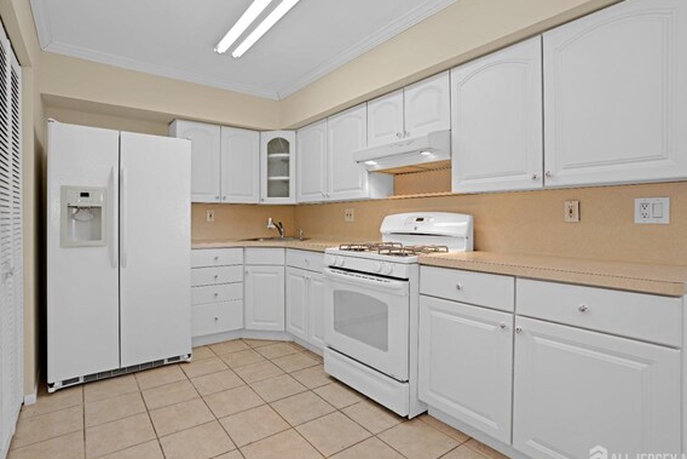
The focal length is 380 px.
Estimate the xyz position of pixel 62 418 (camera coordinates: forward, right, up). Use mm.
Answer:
(2159, -1612, -1079)

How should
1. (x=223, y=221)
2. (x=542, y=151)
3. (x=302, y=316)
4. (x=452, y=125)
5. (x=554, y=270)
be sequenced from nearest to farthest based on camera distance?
(x=554, y=270)
(x=542, y=151)
(x=452, y=125)
(x=302, y=316)
(x=223, y=221)

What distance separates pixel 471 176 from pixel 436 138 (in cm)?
31

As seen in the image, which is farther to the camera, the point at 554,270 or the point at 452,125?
the point at 452,125

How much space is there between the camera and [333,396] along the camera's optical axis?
2474mm

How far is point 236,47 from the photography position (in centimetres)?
280

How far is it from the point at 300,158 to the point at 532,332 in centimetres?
281

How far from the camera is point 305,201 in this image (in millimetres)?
3864

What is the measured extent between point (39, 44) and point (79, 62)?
0.94 feet

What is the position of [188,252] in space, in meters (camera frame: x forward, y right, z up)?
(2.97, -1.22, -0.18)

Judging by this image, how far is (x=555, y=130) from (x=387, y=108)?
1.24m

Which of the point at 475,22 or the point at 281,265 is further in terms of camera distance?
the point at 281,265

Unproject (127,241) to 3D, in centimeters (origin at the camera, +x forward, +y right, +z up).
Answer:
(269, -154, -9)

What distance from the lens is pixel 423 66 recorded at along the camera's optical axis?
8.05 feet

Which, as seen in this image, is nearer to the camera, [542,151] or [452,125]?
[542,151]

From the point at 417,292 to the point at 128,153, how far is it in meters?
2.21

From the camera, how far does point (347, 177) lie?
10.7 feet

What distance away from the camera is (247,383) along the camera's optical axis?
104 inches

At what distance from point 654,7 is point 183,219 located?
2.97 metres

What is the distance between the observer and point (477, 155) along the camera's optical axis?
229 centimetres

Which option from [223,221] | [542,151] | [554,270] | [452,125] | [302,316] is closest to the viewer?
[554,270]

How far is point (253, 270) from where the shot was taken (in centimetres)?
351

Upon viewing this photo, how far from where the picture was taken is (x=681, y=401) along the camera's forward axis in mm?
1321
